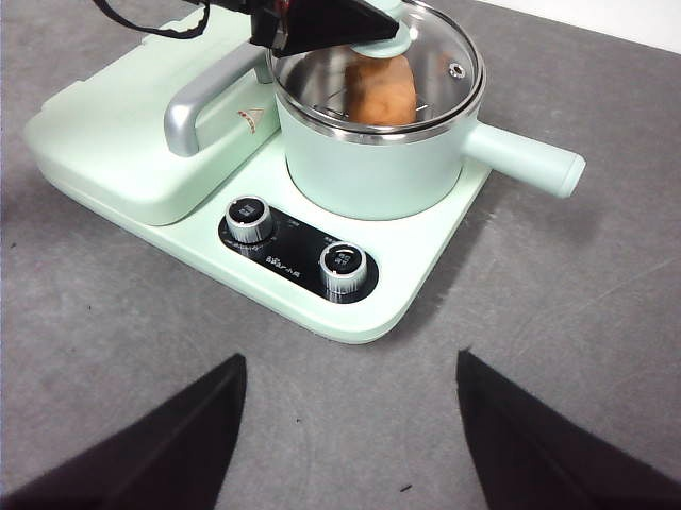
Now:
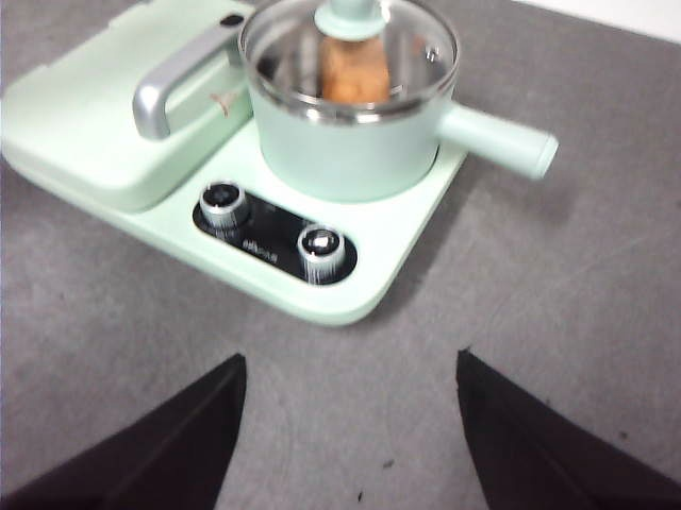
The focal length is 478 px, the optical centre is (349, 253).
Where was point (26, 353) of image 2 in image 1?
[52, 361]
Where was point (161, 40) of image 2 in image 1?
[191, 58]
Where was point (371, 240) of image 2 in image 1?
[393, 258]
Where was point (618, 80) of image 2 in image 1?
[645, 99]
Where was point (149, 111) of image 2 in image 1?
[179, 127]
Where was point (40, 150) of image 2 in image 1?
[73, 164]
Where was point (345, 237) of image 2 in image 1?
[367, 255]
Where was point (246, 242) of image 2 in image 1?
[269, 258]
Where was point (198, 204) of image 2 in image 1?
[224, 219]
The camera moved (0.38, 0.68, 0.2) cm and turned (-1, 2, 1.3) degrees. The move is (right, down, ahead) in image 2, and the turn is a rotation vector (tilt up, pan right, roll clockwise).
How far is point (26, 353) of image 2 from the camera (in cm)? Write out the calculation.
Match in image 1: (52, 361)
Lens distortion: small
With the camera's turn undone = (52, 361) rotated by (1, -2, -1.3) degrees = (32, 362)
Shift in y = 362 - 353 = 9 px, too small to triangulate
Estimated depth ≈ 36.0 cm
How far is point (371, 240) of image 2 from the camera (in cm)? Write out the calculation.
Match in image 1: (393, 258)
Lens distortion: small
With the camera's turn undone = (393, 258) rotated by (1, -2, -1.3) degrees = (376, 249)
Shift in y = 249 - 240 = 9 px, too small to triangulate
Estimated depth ≈ 35.8 cm
